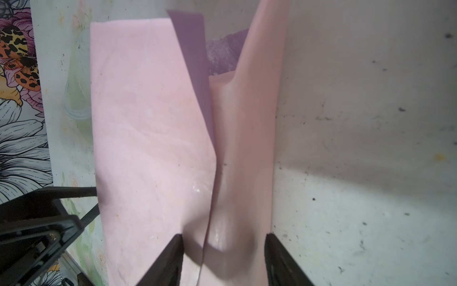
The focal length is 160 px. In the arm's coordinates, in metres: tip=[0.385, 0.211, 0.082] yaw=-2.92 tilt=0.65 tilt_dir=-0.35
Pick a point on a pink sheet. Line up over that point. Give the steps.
Pink sheet: at (154, 123)
Spot straight below the gripper: (222, 243)
Gap right in the picture ≈ -0.031 m
Gap up in the picture ≈ 0.064 m
Picture right, in the arm's axes = (cos(yaw), sin(yaw)) = (cos(-2.92), sin(-2.92)) = (-0.976, -0.220)
Picture up, in the arm's axes = (-sin(yaw), cos(yaw)) = (0.220, -0.976)
Move = gap right · picture right + gap up · picture up = -0.031 · (-0.976, -0.220) + 0.064 · (0.220, -0.976) = (0.044, -0.056) m
Goal = tip + move = (0.385, 0.211) + (0.044, -0.056) = (0.429, 0.155) m
Length of the move = √(0.044² + (-0.056)²) = 0.071 m
Lined up to begin with (within 0.02 m)? 0.071 ≥ 0.02, so no
